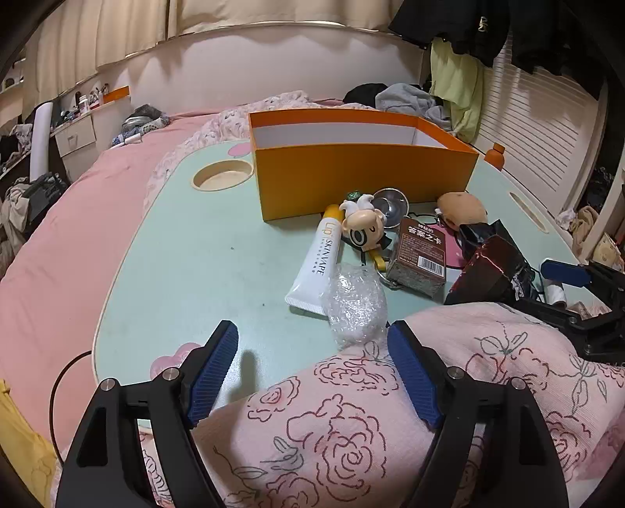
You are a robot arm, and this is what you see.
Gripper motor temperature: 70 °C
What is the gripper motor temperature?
The gripper motor temperature is 70 °C.
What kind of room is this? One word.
Bedroom
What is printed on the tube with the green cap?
The cap is yellow-orange, not green; it says "SKINLAB".
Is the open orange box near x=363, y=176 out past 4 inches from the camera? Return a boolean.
True
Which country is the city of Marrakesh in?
Marrakesh is in Morocco.
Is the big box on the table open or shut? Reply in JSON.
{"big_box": "open"}
